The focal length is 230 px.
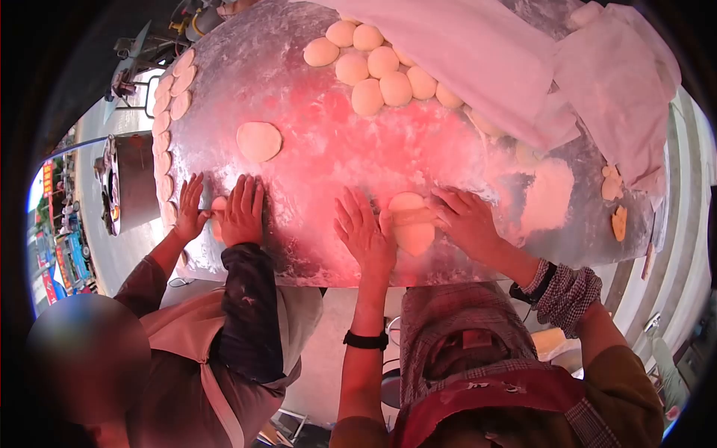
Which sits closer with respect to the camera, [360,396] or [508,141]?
[360,396]

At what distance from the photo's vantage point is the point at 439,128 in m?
0.376

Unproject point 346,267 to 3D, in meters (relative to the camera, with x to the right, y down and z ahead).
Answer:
(-0.068, 0.062, 0.475)

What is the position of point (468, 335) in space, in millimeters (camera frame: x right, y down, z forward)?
(197, 213, 442)

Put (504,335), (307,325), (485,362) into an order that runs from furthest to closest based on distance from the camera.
(307,325) > (504,335) > (485,362)

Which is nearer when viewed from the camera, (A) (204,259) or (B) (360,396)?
(B) (360,396)

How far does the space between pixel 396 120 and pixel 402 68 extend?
0.364ft

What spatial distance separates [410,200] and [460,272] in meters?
0.179

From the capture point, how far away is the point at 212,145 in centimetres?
44.3

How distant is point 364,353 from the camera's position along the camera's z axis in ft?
1.101

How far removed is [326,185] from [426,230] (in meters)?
0.214

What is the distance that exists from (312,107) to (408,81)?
7.65 inches

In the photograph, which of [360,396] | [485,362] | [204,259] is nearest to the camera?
[360,396]

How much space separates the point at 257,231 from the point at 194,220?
0.205 metres

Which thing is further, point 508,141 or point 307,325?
point 307,325

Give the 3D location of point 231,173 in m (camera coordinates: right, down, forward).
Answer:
(-0.361, -0.158, 0.461)

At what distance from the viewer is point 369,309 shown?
359mm

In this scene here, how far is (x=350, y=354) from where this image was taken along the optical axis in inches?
13.36

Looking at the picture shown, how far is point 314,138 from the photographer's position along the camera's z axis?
411mm

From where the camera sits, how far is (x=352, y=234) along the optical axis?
0.402 meters

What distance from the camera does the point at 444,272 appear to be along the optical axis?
17.65 inches

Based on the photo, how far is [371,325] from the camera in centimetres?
35.2

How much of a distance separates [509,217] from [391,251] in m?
0.242
